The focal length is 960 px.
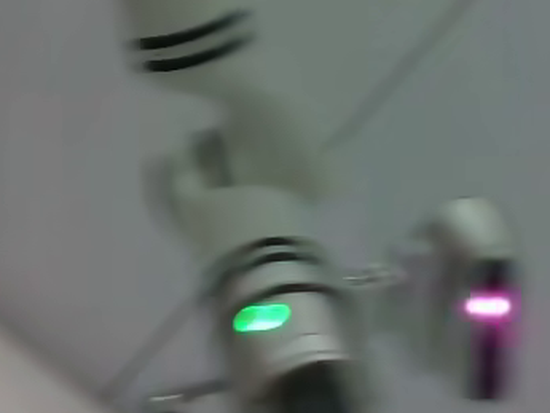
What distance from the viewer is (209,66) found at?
1.430ft

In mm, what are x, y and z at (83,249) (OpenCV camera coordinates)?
(-151, 34, 794)

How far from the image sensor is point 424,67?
77.2cm

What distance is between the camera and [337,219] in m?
0.80

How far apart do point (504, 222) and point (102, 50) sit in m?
0.36

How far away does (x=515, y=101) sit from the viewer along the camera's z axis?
784 mm

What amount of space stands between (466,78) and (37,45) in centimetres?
33.6

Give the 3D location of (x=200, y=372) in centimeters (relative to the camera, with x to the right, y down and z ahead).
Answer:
(-6.1, 13.8, 82.3)

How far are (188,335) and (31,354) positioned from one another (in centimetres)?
12.3

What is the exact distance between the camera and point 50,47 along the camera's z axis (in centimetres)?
75.6

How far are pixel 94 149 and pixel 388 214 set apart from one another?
0.24m

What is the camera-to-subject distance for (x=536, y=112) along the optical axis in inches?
31.00

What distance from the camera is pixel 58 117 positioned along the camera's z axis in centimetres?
76.9

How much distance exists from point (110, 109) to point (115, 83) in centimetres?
2.0

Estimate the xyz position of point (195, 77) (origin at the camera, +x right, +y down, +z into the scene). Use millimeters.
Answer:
(-36, -59, 442)

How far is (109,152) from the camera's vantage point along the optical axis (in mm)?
777

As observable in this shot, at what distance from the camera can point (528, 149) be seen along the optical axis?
2.609 ft
